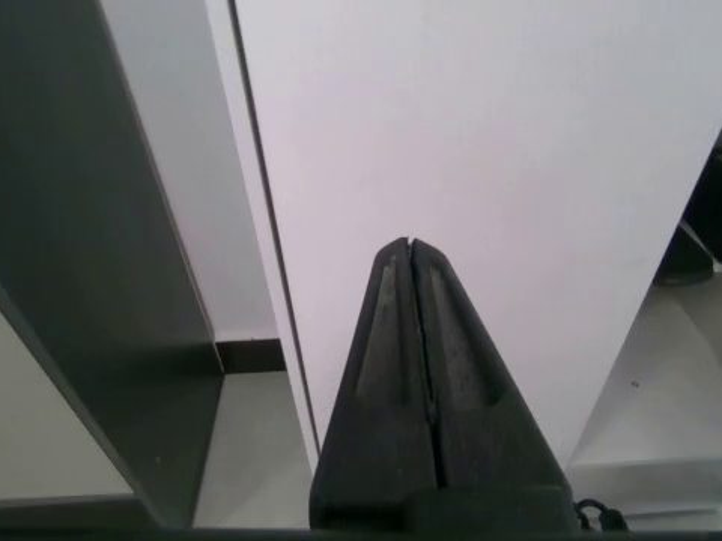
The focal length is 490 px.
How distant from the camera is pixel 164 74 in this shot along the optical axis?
498 millimetres

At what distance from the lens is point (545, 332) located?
35.6cm

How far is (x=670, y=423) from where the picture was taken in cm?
52.6

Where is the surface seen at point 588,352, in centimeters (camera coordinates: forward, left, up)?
(37.1, -17.5, -6.3)

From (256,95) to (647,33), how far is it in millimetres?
189

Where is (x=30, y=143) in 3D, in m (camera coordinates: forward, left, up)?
(0.355, 0.236, 0.091)

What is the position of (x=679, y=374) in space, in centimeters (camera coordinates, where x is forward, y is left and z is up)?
(56.9, -37.8, -12.4)

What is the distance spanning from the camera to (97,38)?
45.0 centimetres

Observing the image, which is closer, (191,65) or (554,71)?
(554,71)

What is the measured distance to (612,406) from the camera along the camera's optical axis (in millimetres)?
545

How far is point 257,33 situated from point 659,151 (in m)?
0.219

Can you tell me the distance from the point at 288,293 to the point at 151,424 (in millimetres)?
298

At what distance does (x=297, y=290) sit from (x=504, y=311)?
0.145m

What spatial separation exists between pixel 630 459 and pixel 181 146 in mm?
588

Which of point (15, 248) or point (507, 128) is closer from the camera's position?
point (507, 128)

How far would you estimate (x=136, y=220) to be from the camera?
50.9cm

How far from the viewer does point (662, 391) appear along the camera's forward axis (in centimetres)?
55.5

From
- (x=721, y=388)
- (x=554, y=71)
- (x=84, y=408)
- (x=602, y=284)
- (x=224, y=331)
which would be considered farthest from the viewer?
(x=224, y=331)

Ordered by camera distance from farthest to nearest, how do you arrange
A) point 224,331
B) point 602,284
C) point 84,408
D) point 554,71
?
point 224,331, point 84,408, point 602,284, point 554,71

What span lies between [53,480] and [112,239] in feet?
0.785

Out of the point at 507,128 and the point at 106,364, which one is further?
the point at 106,364

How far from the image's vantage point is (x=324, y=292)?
32.4 cm

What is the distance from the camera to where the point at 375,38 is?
0.745ft
